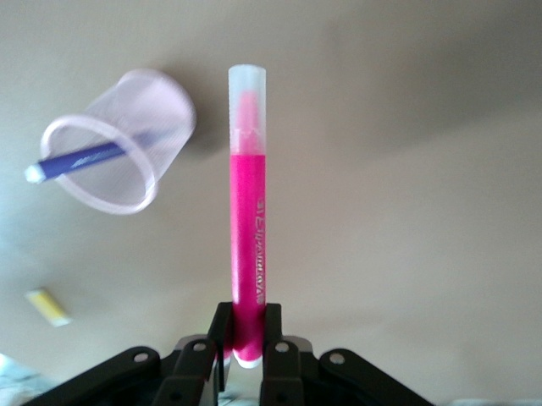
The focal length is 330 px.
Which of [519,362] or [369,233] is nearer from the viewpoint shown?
[369,233]

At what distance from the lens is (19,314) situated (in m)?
0.799

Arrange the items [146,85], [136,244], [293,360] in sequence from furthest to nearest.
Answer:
[136,244] > [146,85] > [293,360]

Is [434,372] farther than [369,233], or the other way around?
[434,372]

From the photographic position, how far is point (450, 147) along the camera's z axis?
11.44 inches

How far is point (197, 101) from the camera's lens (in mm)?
304

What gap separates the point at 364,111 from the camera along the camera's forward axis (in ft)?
0.924

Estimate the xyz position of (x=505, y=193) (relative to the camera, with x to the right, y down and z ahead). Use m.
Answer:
(0.224, -0.011, 0.313)

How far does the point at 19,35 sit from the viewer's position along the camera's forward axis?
0.955ft

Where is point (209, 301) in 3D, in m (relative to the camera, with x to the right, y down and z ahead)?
(-0.111, 0.170, 0.573)

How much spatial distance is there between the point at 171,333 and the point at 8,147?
479 millimetres

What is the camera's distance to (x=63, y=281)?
24.67 inches

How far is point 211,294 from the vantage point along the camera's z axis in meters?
0.555

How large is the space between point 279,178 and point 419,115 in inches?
5.78

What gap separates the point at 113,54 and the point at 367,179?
0.264m

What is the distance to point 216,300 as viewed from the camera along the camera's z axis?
56.6cm

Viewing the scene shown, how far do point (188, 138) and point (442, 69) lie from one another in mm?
221

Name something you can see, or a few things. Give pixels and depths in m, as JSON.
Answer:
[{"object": "pen", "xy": [250, 211], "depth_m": 0.136}, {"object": "holder", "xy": [118, 139], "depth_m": 0.224}]
